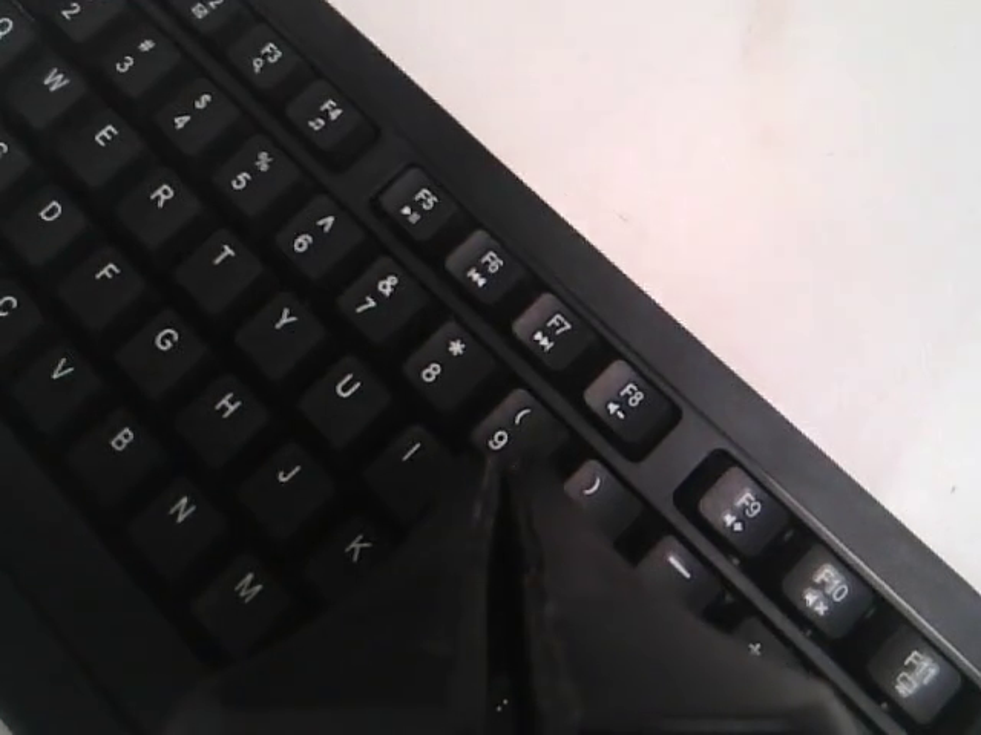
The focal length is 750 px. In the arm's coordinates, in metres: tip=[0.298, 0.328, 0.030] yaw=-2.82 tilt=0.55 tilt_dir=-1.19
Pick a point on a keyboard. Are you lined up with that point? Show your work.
Keyboard: pixel (284, 297)
Spot straight below the gripper: (499, 539)
Offset right in the picture ≈ -0.044 m
Offset up in the picture ≈ 0.046 m
Picture right, in the arm's axes = (cos(yaw), sin(yaw)) = (cos(-2.82), sin(-2.82)) = (-0.949, -0.316)
Picture up, in the arm's axes = (-sin(yaw), cos(yaw)) = (0.316, -0.949)
Move = offset right × picture right + offset up × picture up = -0.044 × (-0.949, -0.316) + 0.046 × (0.316, -0.949) = (0.056, -0.030) m
New position = tip + move = (0.298, 0.328) + (0.056, -0.030) = (0.354, 0.298) m
Distance to move = √(0.056² + (-0.030)²) = 0.064 m
Lined up (within 0.02 m)? 0.064 ≥ 0.02, so no
